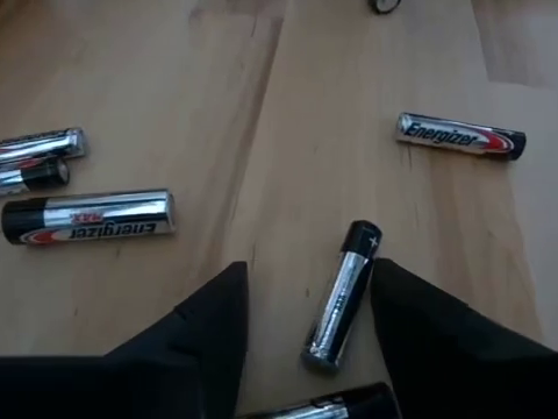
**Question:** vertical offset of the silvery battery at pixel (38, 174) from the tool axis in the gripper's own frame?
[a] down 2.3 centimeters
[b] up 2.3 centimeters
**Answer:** [b]

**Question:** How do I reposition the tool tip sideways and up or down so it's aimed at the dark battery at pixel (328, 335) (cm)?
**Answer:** Right 0.6 centimeters and down 1.0 centimeters

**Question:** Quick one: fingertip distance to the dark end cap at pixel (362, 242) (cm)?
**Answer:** 2.0 centimeters

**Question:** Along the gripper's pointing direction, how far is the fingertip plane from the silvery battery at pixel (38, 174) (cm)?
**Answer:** 2.6 centimeters

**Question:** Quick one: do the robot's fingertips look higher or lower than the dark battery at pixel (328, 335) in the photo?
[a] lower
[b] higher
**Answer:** [b]

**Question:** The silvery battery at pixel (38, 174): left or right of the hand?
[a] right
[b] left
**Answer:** [b]

